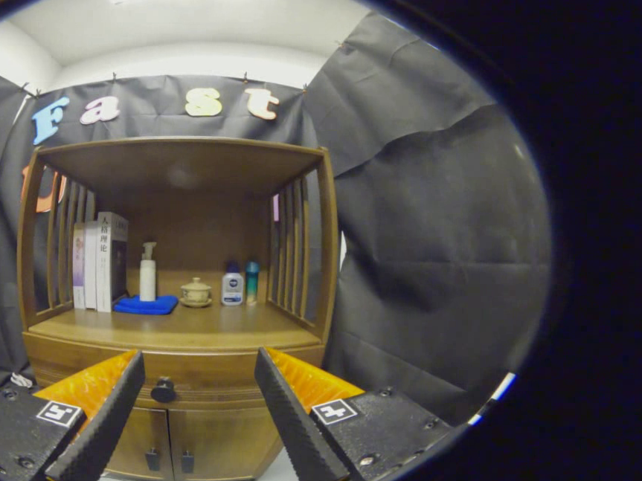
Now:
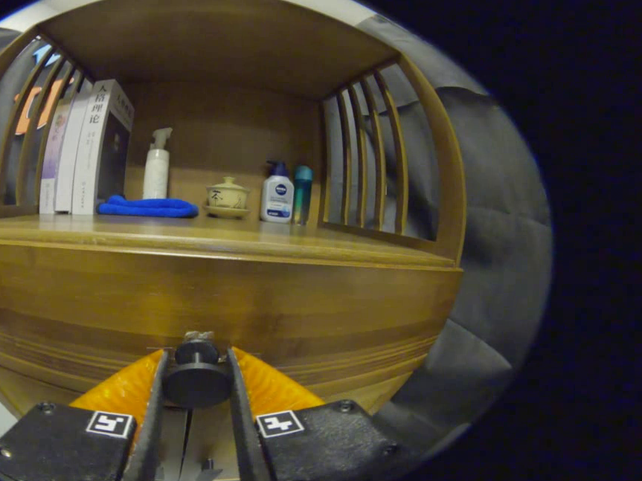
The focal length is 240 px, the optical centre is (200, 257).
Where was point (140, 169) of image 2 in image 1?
[136, 272]
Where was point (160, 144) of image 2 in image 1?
[148, 254]
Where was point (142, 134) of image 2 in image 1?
[136, 241]
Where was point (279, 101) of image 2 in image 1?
[235, 205]
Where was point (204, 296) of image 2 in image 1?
[166, 367]
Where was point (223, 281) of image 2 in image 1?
[172, 363]
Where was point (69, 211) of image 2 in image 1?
[95, 309]
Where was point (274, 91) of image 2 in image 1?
[231, 196]
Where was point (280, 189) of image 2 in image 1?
[233, 282]
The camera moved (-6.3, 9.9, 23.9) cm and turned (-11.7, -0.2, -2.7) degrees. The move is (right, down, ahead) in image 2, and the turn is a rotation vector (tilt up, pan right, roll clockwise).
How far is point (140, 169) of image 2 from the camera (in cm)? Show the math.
In image 1: (136, 272)
Lens distortion: too large to triangulate
Estimated depth ≈ 45.0 cm
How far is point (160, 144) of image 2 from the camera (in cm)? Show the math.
In image 1: (148, 254)
Lens distortion: too large to triangulate
Estimated depth ≈ 41.3 cm
